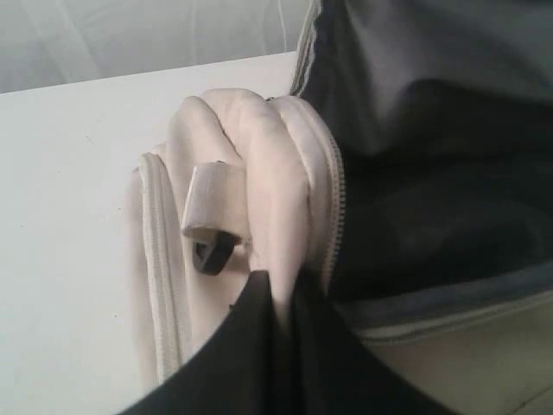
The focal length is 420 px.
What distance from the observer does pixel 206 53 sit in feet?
2.33

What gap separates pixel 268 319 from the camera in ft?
0.30

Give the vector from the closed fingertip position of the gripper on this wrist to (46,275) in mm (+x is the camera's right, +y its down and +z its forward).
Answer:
(-212, 48, 275)

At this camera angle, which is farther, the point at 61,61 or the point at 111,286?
the point at 61,61

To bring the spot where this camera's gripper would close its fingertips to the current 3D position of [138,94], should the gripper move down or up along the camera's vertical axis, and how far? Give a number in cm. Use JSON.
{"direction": "up", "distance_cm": 16.9}

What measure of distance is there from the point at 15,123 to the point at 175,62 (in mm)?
259

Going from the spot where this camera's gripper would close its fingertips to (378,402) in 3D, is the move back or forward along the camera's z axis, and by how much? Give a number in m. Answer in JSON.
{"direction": "back", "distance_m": 0.058}

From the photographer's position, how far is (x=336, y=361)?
74 mm

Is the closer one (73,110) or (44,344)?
(44,344)

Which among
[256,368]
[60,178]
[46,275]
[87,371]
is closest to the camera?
[256,368]

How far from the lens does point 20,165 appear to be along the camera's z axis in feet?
1.72

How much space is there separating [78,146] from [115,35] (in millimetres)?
230

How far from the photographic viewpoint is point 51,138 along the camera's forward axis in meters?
0.56

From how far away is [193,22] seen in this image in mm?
672

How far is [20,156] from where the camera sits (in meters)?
0.54

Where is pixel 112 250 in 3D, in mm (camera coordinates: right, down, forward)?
(-154, 59, 407)

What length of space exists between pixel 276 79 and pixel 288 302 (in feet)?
1.79

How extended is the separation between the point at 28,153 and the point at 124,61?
0.796ft

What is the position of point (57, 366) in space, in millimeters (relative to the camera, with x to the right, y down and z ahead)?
(-167, 136, 330)

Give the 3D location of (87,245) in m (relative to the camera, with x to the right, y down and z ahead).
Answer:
(-0.182, 0.056, 0.416)

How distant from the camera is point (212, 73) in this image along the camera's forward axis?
2.129 ft

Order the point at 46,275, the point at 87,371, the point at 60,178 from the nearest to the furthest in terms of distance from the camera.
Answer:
the point at 87,371
the point at 46,275
the point at 60,178

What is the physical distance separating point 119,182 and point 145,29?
0.31 meters

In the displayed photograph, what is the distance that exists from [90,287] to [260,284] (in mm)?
325

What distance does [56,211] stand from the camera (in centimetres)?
45.6

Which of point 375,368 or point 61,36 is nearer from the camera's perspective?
point 375,368

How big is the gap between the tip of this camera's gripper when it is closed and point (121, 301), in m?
0.29
